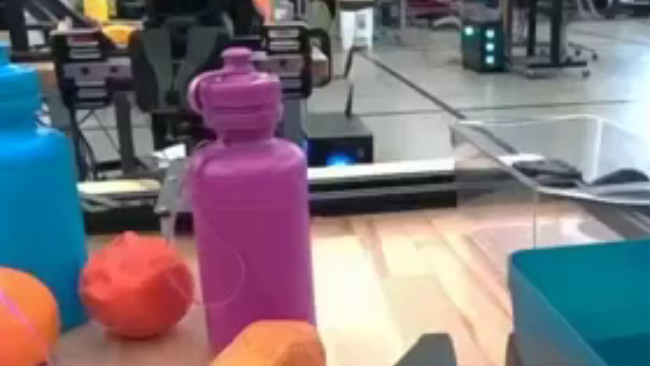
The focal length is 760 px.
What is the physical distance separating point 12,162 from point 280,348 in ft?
0.738

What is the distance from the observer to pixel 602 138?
2.477ft

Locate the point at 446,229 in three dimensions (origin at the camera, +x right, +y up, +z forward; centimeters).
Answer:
(11.7, -4.5, 71.2)

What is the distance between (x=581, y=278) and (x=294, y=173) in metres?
0.198

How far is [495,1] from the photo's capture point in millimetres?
5668

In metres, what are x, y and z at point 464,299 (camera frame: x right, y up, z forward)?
(0.107, -0.088, 0.562)

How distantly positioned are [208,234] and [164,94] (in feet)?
0.497

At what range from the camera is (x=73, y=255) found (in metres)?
0.547

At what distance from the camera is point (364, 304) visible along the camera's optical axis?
563 millimetres

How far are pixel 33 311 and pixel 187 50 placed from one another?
208mm

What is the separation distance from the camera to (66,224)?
1.766 feet

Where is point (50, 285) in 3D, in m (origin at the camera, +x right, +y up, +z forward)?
(-0.185, -0.071, 0.536)

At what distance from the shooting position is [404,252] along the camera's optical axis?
2.158 feet

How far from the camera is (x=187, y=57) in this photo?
561 millimetres

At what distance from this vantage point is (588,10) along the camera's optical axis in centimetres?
580.7

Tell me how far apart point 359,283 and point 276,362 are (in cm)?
20.8

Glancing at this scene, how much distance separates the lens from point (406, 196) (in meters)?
0.777

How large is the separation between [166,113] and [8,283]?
0.560 ft
